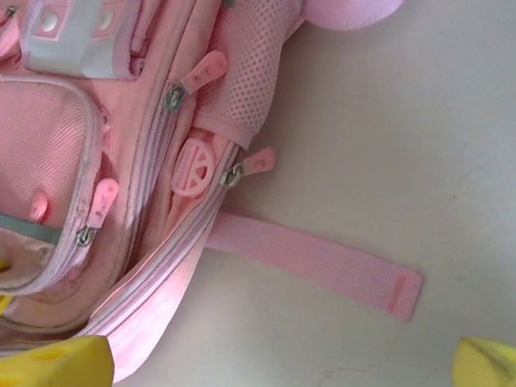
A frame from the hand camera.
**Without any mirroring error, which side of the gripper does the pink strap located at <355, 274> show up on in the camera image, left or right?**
right

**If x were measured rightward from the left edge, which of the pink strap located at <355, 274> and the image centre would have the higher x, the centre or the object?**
the object

